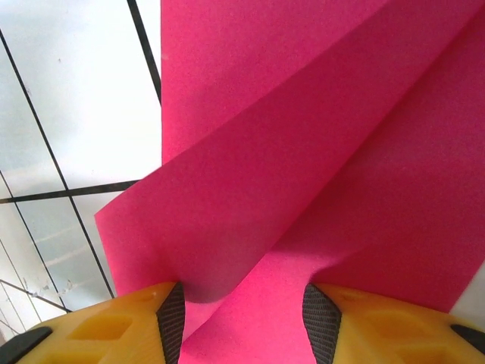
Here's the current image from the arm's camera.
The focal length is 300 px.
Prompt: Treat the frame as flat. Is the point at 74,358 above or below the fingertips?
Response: Below.

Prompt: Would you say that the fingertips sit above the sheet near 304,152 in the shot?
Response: No.

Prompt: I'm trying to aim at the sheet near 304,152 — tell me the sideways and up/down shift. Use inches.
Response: Right 0.5 inches, up 1.8 inches.

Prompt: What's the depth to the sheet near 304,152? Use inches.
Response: About 2.9 inches.

